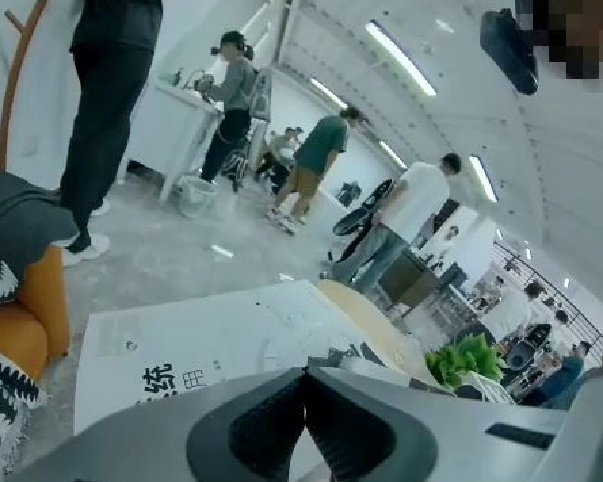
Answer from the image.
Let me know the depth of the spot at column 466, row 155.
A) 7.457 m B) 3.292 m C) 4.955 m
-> B) 3.292 m
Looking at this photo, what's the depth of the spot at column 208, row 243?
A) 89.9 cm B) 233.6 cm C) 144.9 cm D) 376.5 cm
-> C) 144.9 cm
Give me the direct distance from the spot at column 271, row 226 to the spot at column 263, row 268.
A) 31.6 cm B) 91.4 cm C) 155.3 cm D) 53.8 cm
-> B) 91.4 cm
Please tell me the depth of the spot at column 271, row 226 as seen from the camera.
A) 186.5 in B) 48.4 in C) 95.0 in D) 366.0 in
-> C) 95.0 in
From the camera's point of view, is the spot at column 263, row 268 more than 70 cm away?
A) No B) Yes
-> B) Yes
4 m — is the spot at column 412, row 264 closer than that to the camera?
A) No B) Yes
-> B) Yes
